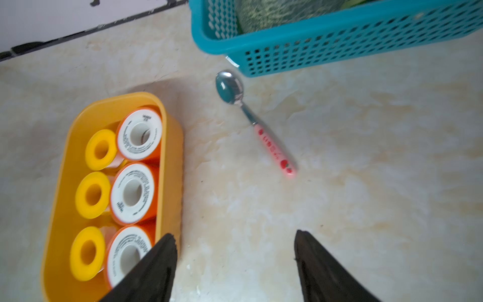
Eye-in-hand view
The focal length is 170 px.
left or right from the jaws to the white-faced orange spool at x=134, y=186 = left
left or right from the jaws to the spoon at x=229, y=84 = left
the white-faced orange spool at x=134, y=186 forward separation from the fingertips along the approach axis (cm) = 11.6
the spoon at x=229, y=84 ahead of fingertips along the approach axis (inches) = 7.9
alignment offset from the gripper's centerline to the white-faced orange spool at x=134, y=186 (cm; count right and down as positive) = -13.7, 5.7
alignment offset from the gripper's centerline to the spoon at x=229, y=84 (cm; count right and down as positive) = -1.3, -5.2
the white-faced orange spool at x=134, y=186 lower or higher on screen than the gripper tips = higher
